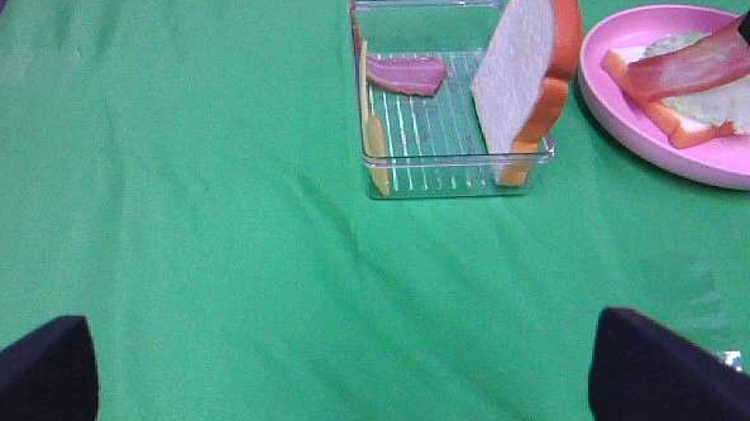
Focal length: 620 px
Operator: What move in the plane normal to the approach direction makes the tool tip face the white bread at (x=529, y=63) head-on?
Robot: right: 12.8 cm, up: 0.4 cm
Operator: How far does the hand need to go straight ahead to be even with the white bread at (x=529, y=63)?
Robot: 31.5 cm
